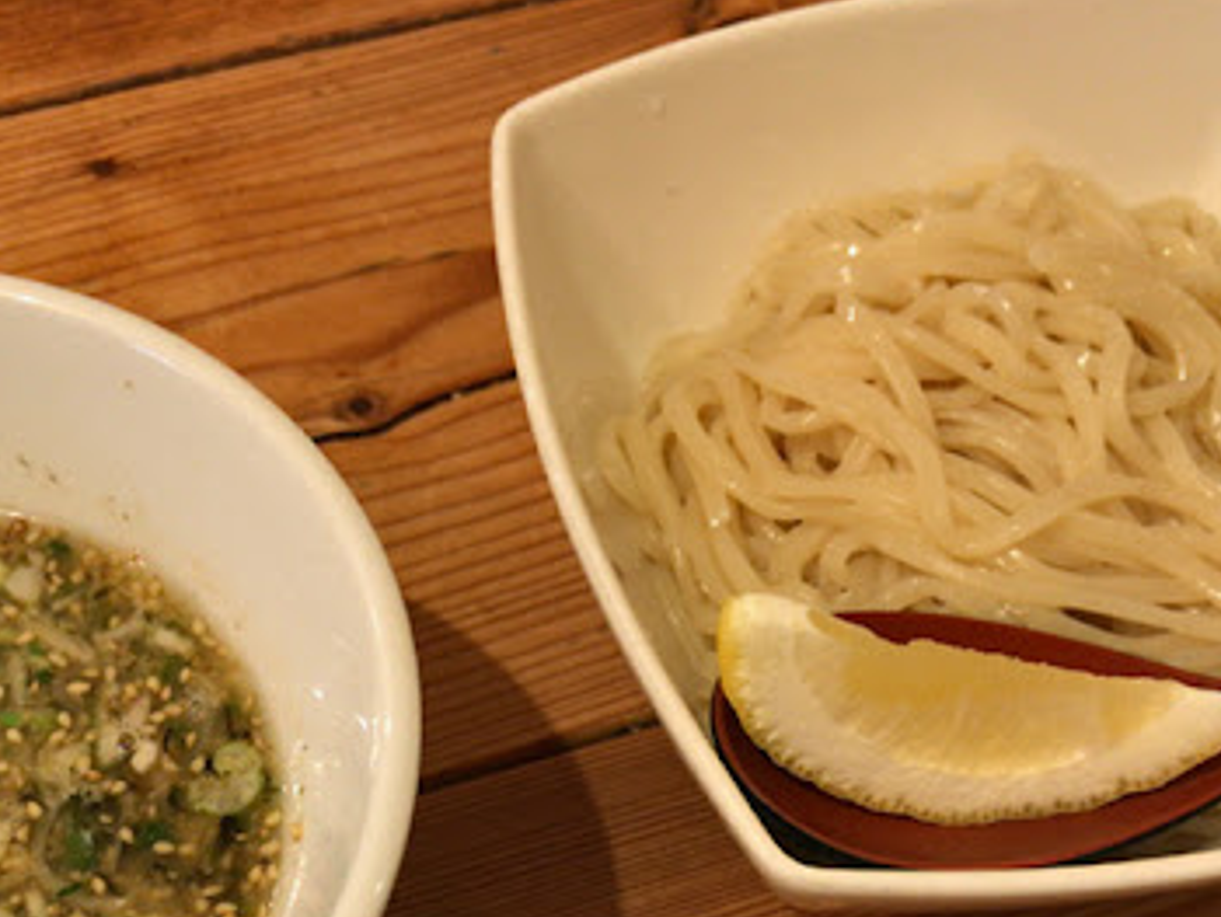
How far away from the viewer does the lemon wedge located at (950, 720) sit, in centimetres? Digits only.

31.4

